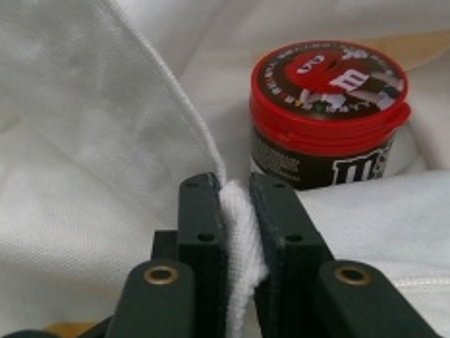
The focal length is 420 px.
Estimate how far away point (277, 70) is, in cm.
18.3
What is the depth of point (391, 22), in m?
0.227
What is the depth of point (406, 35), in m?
0.234
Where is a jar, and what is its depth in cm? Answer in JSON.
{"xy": [329, 114], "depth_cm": 16.0}
